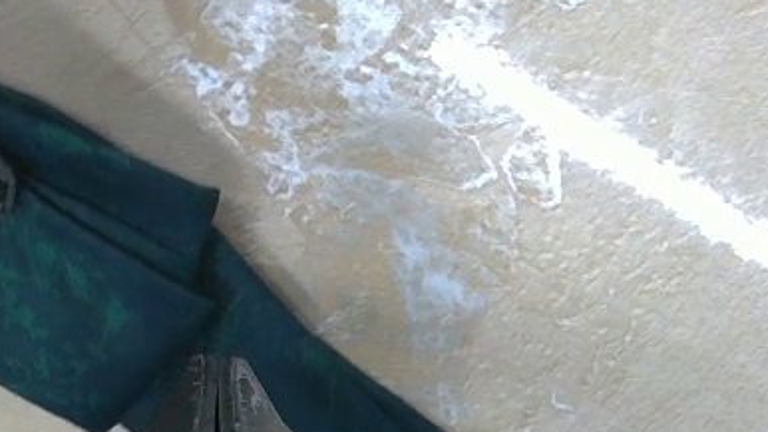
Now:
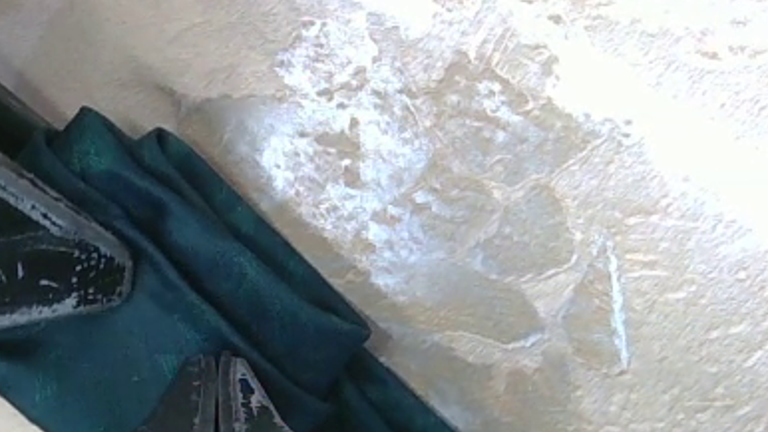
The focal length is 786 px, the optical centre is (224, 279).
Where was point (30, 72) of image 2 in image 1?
out of view
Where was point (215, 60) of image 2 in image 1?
out of view
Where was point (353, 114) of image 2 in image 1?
out of view
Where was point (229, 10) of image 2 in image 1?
out of view
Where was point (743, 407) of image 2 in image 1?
[650, 231]
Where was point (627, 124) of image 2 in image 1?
out of view
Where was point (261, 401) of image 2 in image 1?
on the gripper
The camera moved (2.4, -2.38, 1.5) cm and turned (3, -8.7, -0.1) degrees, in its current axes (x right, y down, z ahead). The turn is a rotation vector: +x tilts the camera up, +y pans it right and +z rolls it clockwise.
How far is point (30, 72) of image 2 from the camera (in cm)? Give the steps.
Match in image 1: out of view, so can't triangulate
Depth ≈ 18.0 cm
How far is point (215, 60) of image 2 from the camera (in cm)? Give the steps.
Match in image 1: out of view, so can't triangulate
Depth ≈ 16.3 cm
